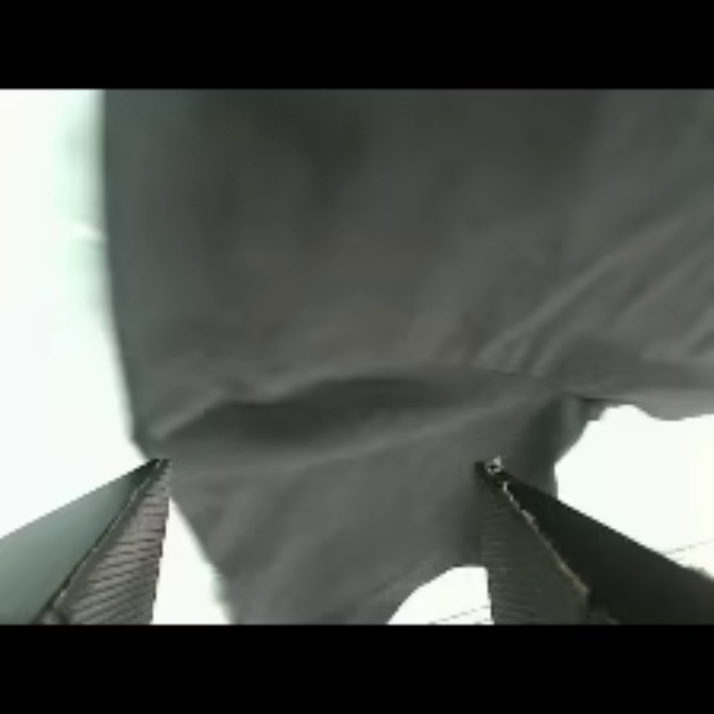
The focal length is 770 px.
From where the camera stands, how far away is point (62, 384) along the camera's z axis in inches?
7.02

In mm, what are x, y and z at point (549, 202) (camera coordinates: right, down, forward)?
(68, -53, 241)

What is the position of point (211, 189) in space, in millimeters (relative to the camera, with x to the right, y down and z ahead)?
(-27, -40, 169)

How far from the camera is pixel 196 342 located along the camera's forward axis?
0.194 meters

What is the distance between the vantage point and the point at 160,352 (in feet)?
0.620

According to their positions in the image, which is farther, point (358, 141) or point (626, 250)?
point (626, 250)

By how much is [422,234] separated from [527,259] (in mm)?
53

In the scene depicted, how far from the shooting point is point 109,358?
7.14 inches

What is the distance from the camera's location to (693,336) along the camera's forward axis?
14.63 inches

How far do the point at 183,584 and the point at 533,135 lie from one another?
0.179 m

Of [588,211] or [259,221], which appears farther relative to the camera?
[588,211]

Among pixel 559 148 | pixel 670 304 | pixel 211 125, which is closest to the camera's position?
pixel 211 125

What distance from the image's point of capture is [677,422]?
1.430 feet

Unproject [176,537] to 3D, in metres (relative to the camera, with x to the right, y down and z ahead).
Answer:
(-0.048, 0.052, 0.237)

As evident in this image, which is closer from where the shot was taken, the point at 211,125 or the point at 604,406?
the point at 211,125

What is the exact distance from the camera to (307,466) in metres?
0.252

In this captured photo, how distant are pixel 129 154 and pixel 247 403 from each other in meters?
0.086

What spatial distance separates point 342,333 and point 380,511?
0.103 metres

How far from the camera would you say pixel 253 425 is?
0.225 meters

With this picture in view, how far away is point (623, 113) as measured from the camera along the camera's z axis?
0.237 metres

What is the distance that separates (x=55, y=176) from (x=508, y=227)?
0.459ft

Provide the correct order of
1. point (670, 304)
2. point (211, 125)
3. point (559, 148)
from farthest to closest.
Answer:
1. point (670, 304)
2. point (559, 148)
3. point (211, 125)

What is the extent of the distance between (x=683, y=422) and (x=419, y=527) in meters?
0.203
